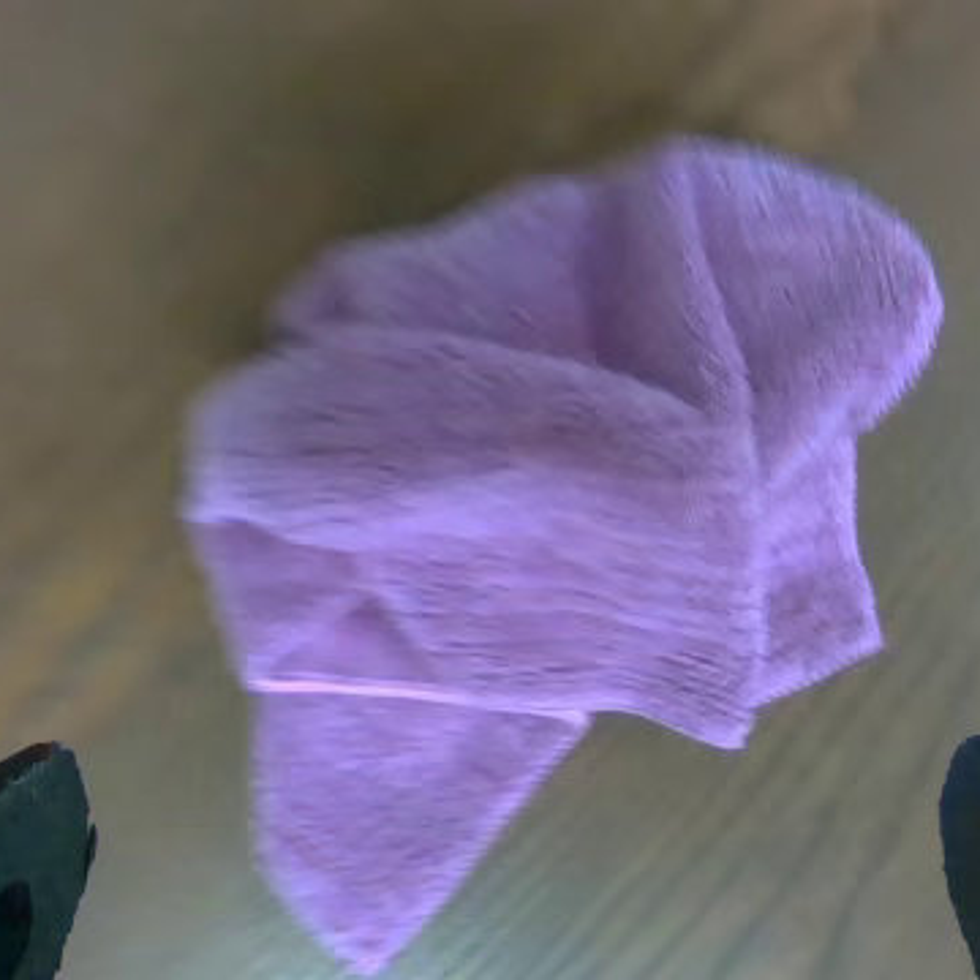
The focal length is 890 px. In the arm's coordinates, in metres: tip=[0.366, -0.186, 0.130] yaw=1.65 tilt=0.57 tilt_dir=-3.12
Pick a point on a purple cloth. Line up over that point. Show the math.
Purple cloth: at (518, 504)
Spot straight below the gripper: (484, 701)
Gap right in the image ≈ 0.007 m
Gap up in the image ≈ 0.045 m
Image right, in the arm's axes = (cos(yaw), sin(yaw)) = (cos(1.65), sin(1.65)) = (-0.079, 0.997)
Image up, in the arm's axes = (-sin(yaw), cos(yaw)) = (-0.997, -0.079)
Move = gap right × image right + gap up × image up = 0.007 × (-0.079, 0.997) + 0.045 × (-0.997, -0.079) = (-0.045, 0.003) m
Target = tip + move = (0.366, -0.186) + (-0.045, 0.003) = (0.321, -0.183) m
Length of the move = √((-0.045)² + 0.003²) = 0.045 m
Lined up to begin with (within 0.02 m)? 0.045 ≥ 0.02, so no
